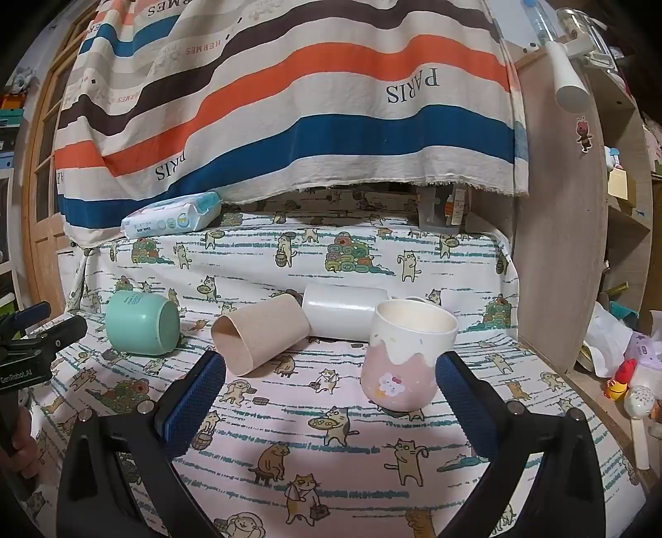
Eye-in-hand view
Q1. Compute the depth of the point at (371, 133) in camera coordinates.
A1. 34.9 cm.

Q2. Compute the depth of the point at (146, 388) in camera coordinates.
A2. 21.7 cm.

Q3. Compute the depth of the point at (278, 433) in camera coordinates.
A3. 19.2 cm.

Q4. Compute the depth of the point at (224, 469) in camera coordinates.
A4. 14.5 cm.

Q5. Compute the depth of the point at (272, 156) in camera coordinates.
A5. 39.2 cm.

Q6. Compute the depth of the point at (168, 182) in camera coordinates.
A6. 46.9 cm.

